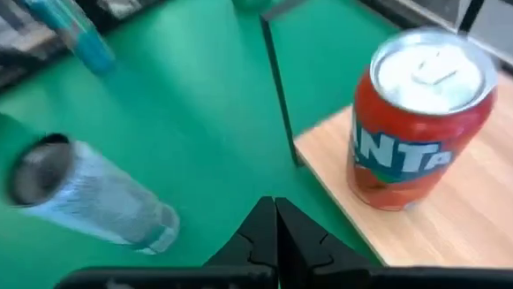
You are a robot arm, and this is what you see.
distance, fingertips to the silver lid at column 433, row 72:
11 cm
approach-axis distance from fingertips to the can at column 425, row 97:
4 cm
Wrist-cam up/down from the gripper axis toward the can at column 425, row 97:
Up
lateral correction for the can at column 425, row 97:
Right
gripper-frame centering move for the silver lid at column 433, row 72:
Right by 8 cm; up by 5 cm
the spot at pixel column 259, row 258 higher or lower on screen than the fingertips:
Lower
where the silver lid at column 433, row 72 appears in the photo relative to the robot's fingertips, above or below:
Above
